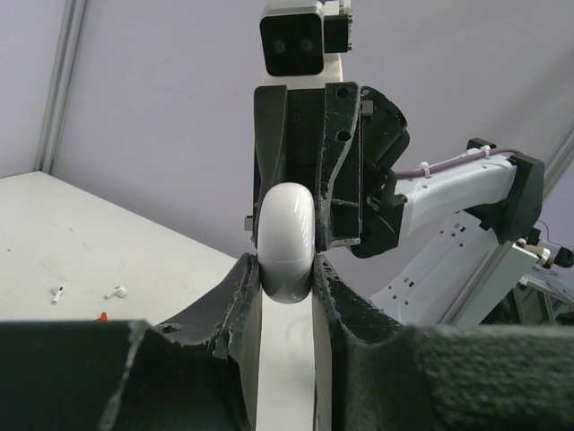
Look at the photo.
Camera distance of pixel x=59, y=215? Don't use digits.
sixty-six centimetres
Which has the larger distance to the camera, pixel x=478, y=245 or pixel x=63, y=245?
pixel x=63, y=245
Which of these is closer to the viewer: pixel x=231, y=369 or pixel x=123, y=69?
pixel x=231, y=369
I'd like the distance from the camera to pixel x=102, y=76. Don't use digits.
seventy-six centimetres
Looking at this photo, what's the depth of pixel x=247, y=68? Don't use digits.
seventy-three centimetres
